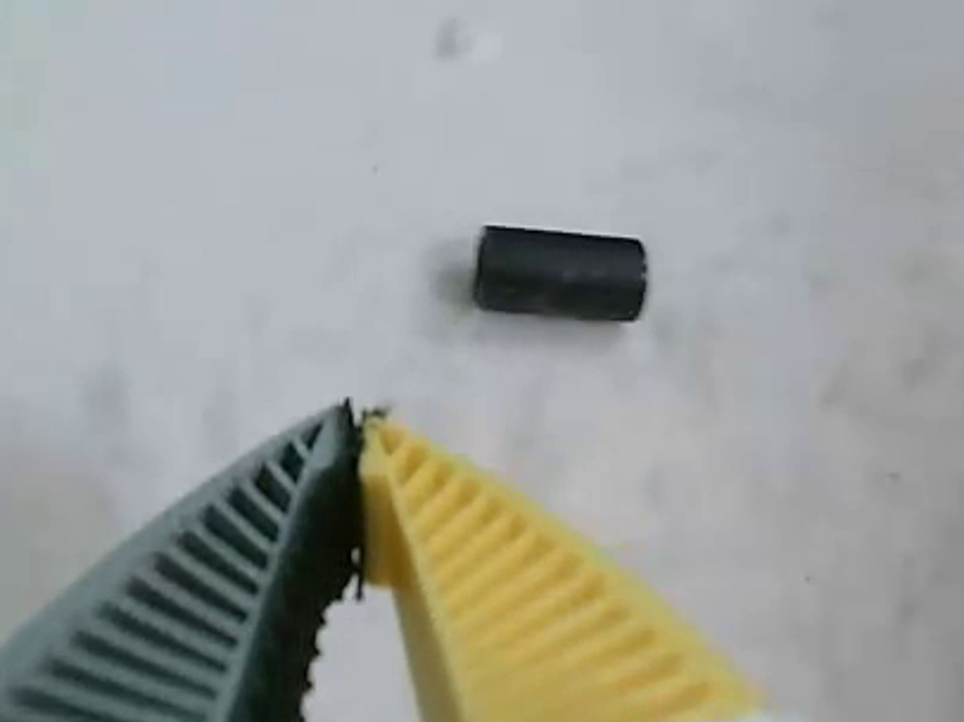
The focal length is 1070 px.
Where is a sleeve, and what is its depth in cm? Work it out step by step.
Pixel: (561, 274)
Edges: (475, 267), (647, 282)
Apparent span = √((647 − 475)² + (282 − 267)²) = 173 px
Physical span ≈ 3.7 cm
Depth = focal length × physical span / apparent span = 1070 × 3.7 / 173 = 22.9 cm
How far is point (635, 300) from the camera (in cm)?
23.1
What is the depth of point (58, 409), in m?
0.216
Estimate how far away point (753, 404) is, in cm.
22.9
